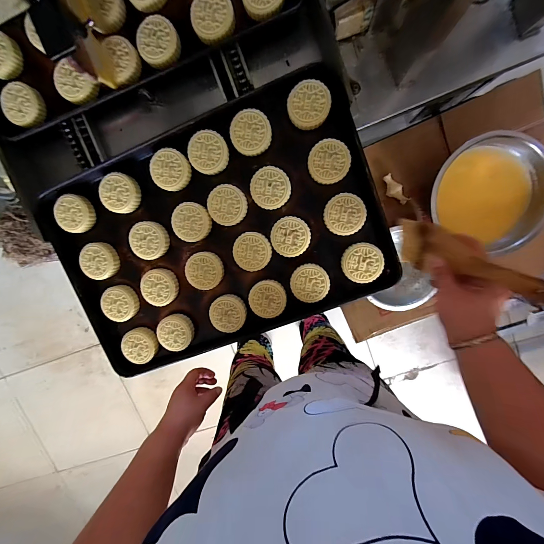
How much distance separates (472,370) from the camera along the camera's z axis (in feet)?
1.209

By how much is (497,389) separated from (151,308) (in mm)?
578

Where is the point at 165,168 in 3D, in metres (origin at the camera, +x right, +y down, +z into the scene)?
(-0.192, -0.185, 0.499)

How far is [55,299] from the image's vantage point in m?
1.468

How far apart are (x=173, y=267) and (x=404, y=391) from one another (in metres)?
1.259

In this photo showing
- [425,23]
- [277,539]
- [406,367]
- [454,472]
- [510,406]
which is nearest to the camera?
[277,539]

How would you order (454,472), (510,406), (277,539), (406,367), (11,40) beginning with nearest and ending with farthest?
(277,539) → (454,472) → (510,406) → (11,40) → (406,367)

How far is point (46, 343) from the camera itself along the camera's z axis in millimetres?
1499

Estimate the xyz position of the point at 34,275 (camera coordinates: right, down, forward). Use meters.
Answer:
(-1.198, 0.018, 1.401)

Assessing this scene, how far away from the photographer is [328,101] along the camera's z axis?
0.458 m

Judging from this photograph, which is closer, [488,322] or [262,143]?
[488,322]

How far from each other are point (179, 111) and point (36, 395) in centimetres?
170.0

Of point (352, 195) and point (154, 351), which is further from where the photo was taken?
point (154, 351)

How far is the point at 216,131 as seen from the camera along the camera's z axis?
48.0 centimetres

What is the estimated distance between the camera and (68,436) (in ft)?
5.039

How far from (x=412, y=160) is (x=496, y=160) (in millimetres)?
152

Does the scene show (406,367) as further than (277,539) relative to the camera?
Yes

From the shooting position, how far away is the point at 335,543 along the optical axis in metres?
0.173

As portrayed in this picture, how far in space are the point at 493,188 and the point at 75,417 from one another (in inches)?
80.67

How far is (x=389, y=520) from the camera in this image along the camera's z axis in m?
0.178

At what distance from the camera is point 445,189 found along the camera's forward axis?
582 millimetres

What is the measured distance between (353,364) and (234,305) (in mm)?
309

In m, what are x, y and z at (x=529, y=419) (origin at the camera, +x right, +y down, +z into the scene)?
(0.292, 0.167, 0.314)
